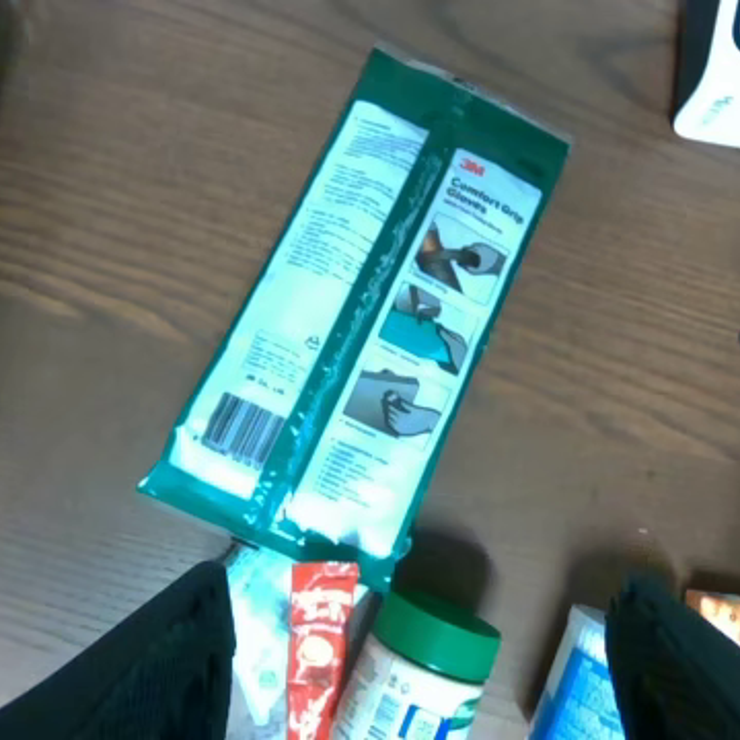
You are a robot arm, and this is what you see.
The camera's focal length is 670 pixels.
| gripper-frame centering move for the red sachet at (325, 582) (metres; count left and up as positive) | [0.05, -0.17] |
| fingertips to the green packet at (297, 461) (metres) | 0.27 |
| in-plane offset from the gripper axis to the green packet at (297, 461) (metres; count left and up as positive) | [0.07, -0.13] |
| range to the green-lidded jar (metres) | 0.32 |
